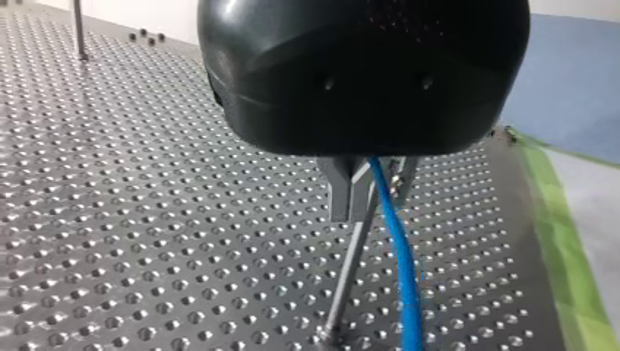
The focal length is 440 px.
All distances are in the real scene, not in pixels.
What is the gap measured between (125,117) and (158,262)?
0.21 meters

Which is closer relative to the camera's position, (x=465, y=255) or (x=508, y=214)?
(x=465, y=255)

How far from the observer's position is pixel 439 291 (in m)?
0.32

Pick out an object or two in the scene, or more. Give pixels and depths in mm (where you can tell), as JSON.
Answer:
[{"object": "blue cable", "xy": [401, 269]}, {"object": "post", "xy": [348, 278], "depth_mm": 246}]

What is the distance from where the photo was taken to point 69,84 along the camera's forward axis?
48.9 cm

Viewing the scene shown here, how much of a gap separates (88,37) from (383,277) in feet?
1.79

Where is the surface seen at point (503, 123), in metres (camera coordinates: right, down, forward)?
(0.290, -0.101, 0.685)

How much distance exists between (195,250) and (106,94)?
27.0cm

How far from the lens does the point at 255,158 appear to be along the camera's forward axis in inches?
17.06

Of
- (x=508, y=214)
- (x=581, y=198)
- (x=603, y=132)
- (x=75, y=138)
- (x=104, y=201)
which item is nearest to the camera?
(x=104, y=201)

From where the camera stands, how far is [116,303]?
0.863 ft

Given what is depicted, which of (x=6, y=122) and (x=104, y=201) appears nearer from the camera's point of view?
(x=104, y=201)

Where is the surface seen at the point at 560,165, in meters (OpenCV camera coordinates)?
(0.316, -0.030, 0.573)

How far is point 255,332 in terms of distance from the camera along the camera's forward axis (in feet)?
0.87

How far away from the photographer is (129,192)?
1.156 ft

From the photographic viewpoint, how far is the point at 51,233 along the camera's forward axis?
300mm

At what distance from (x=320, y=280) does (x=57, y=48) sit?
0.48 metres

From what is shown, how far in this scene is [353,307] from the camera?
295 mm
